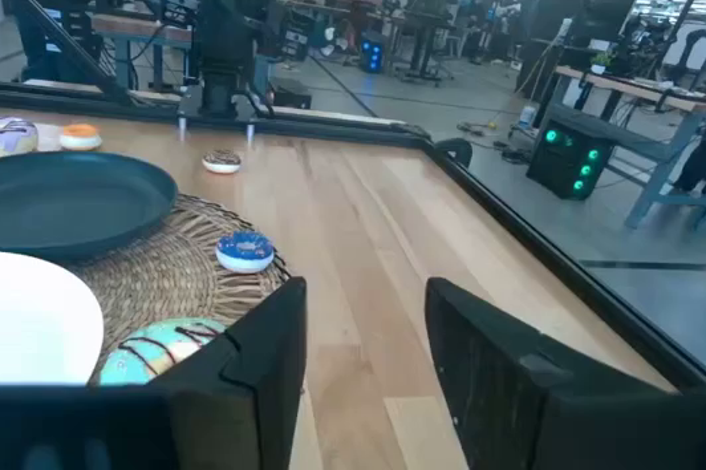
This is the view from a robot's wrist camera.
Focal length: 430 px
Along where the gripper points, the separation between its tips and the black plate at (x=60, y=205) is 28.4 cm.
To center on the black plate, the arm must translate left.
